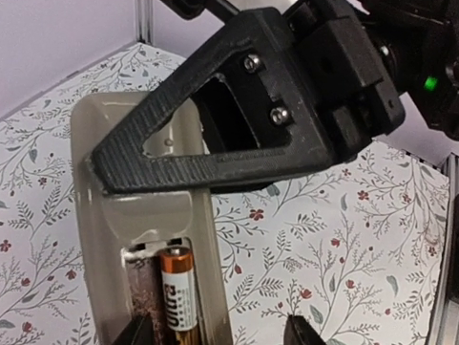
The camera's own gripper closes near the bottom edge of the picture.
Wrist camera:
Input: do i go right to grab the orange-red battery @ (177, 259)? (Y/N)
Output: N
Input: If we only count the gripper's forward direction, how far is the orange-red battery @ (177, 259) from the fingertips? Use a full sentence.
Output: Along where the gripper points, the separation between its tips and the orange-red battery @ (177, 259) is 13 mm.
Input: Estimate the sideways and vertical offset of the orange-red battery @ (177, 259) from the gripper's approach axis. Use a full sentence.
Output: The sideways and vertical offset from the gripper's axis to the orange-red battery @ (177, 259) is 13 mm to the left and 20 mm up.
